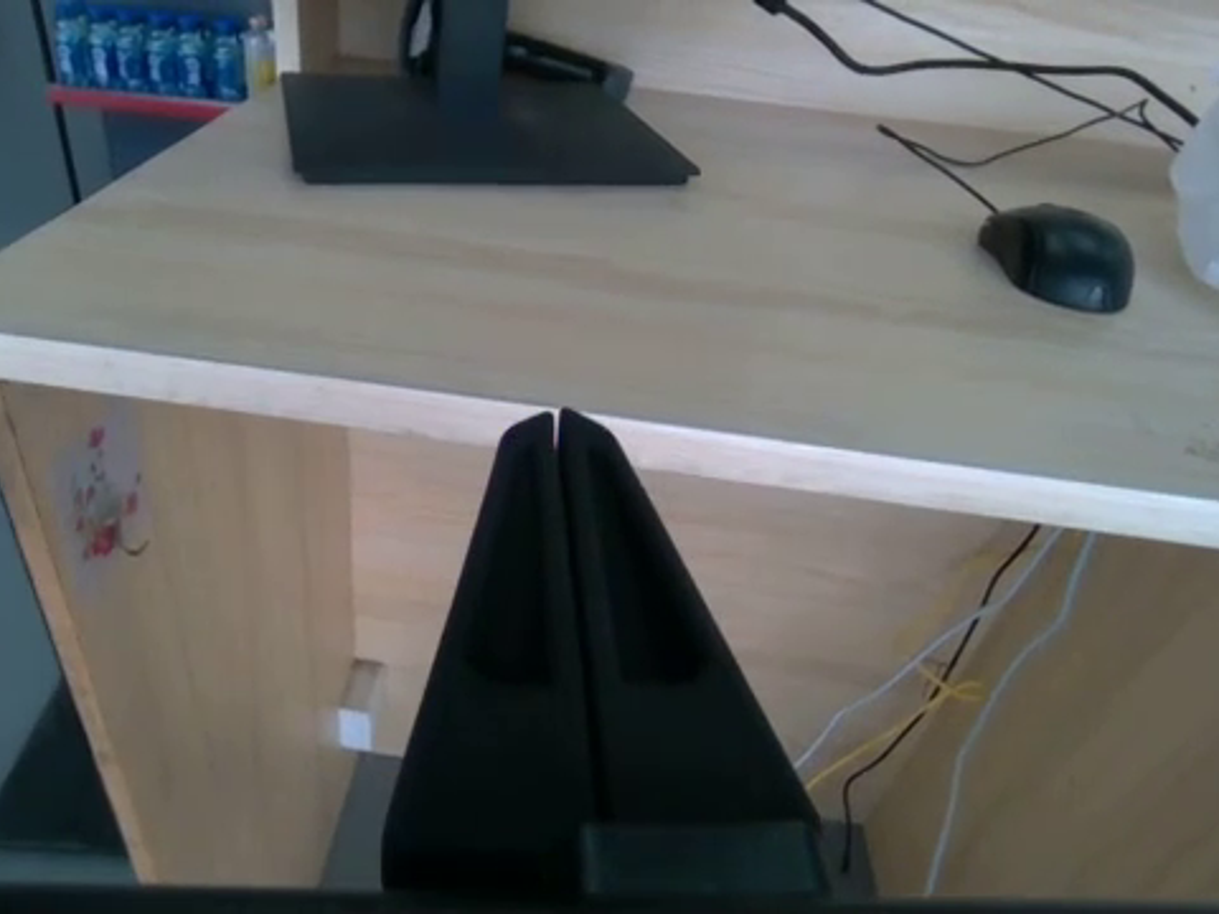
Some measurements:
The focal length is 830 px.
Suppose the image is rotated 180 degrees. Which of the black mouse seen at column 1065, row 255 or the bottle seen at column 224, row 49 would end up nearer the top edge?
Answer: The black mouse
If the camera's view of one object were obstructed by the other after lining them up, which would be doing the obstructing, the bottle seen at column 224, row 49 or the black mouse seen at column 1065, row 255?
Answer: The black mouse
A pointer held at the black mouse seen at column 1065, row 255 should indicate the bottle seen at column 224, row 49. Which way in the image does it aim horizontally, left or right?
Answer: Left
If you trim the photo inward from its right edge, which gets cut off first, the black mouse seen at column 1065, row 255 or the bottle seen at column 224, row 49?
Answer: The black mouse
Suppose the wrist-camera picture is spun 180 degrees. Of the black mouse seen at column 1065, row 255 or the bottle seen at column 224, row 49, which ends up closer to the image's top?
Answer: The black mouse
